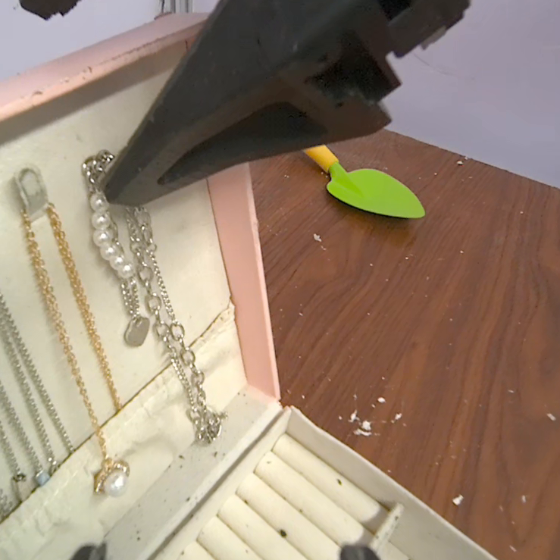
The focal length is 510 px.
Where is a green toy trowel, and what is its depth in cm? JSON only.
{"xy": [376, 194], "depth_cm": 49.7}
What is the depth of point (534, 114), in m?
0.576
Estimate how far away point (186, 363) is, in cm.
25.1
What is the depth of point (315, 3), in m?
0.102
